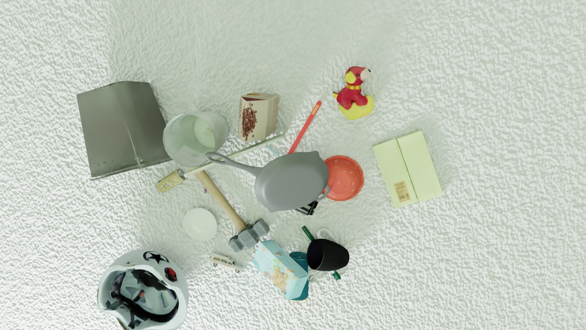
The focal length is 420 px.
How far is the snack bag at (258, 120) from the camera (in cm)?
103.5
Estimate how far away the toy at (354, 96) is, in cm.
106.0
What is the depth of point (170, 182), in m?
1.191
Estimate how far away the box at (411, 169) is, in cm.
110.3
